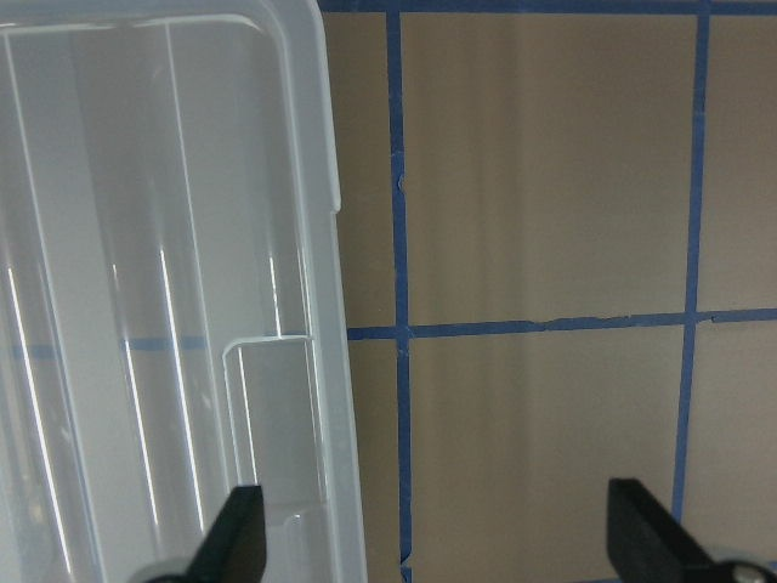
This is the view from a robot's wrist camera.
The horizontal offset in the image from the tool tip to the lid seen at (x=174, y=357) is 18 cm to the left.
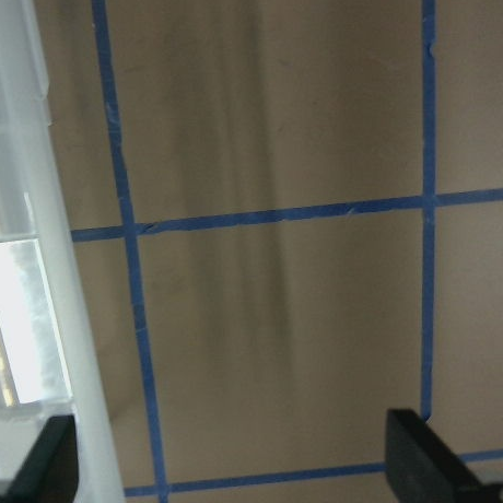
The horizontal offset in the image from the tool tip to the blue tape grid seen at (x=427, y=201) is 17 cm to the right.
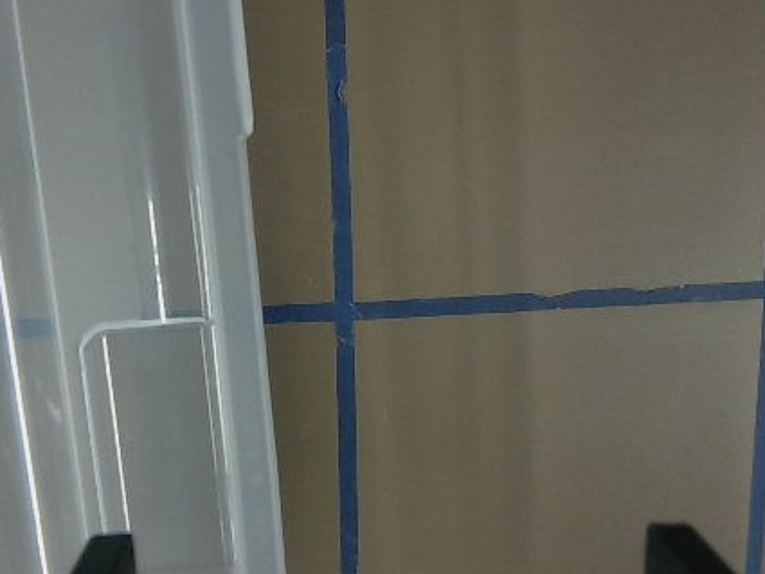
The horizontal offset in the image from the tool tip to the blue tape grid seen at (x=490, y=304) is 8 cm to the right.
